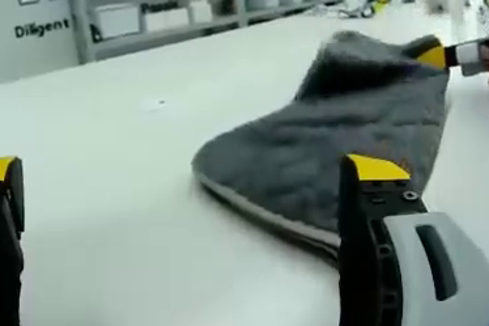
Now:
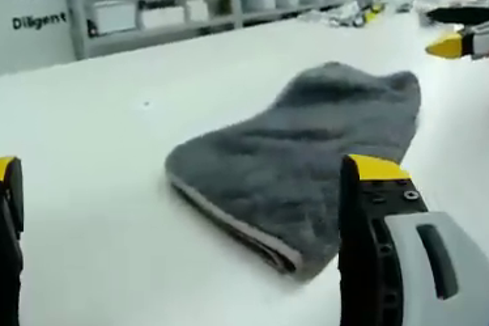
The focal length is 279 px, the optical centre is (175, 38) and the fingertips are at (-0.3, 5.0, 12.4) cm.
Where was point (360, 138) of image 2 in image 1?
[396, 120]
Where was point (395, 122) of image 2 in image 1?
[429, 100]
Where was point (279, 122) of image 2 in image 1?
[309, 110]
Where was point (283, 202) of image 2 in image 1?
[335, 194]
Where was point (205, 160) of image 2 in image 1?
[238, 156]
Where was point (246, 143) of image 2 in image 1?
[281, 134]
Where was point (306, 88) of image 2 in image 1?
[331, 70]
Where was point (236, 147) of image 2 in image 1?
[270, 139]
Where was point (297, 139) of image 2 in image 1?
[333, 126]
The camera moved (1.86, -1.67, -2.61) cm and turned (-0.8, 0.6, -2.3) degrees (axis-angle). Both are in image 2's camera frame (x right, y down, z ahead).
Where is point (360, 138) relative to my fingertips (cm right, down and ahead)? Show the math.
Same point in image 1: (396, 120)
Lens distortion: too large to triangulate
Depth ≈ 21.5 cm
Right of the camera ≈ 18.0 cm
Down from the camera ≈ 9.8 cm
From the fingertips = (right, down, depth) - fingertips = (18.0, 9.8, 21.5) - (-0.3, 5.0, 12.4) = (18.3, 4.8, 9.1) cm
Is that point where the fingertips would close? no
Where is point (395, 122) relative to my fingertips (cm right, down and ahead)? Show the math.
Same point in image 1: (429, 100)
Lens distortion: too large to triangulate
Depth ≈ 21.8 cm
Right of the camera ≈ 23.5 cm
Down from the camera ≈ 9.0 cm
From the fingertips = (right, down, depth) - fingertips = (23.5, 9.0, 21.8) - (-0.3, 5.0, 12.4) = (23.8, 4.0, 9.4) cm
Is that point where the fingertips would close? no
